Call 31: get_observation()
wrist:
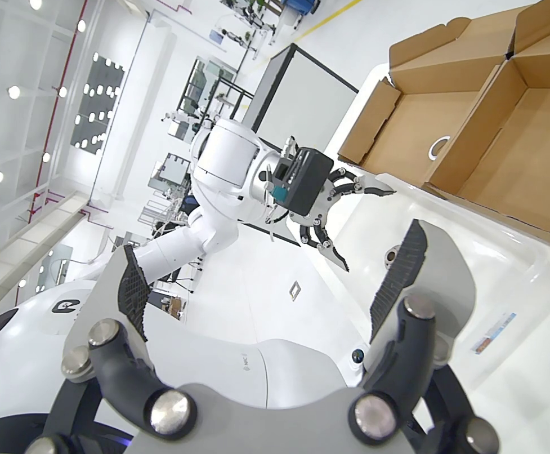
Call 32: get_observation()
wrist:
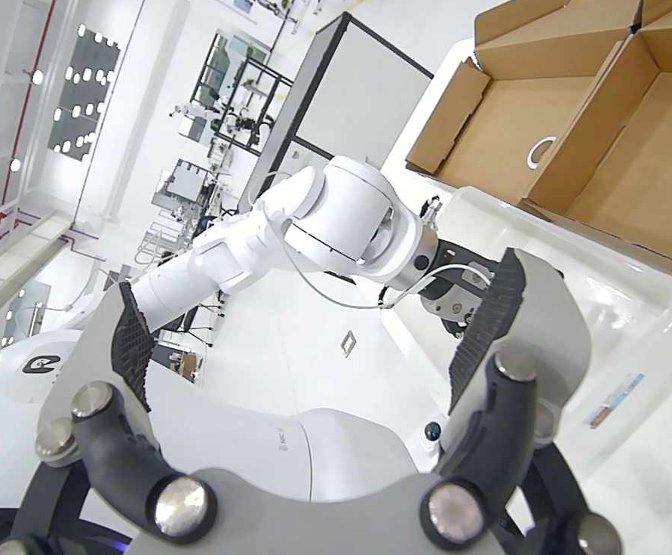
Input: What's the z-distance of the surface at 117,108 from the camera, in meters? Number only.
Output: 5.05
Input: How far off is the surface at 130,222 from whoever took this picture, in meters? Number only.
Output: 5.70
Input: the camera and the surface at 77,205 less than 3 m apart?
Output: No
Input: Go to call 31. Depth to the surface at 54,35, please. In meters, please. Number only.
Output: 4.45
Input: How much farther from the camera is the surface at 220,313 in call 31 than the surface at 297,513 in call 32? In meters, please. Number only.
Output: 3.54
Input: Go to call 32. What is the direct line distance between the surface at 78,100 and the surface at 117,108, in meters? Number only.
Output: 0.61
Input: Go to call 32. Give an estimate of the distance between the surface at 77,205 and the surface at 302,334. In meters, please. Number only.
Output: 4.97
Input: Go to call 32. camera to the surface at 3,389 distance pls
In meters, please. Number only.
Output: 0.34
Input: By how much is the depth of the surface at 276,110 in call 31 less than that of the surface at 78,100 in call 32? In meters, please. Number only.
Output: 4.01
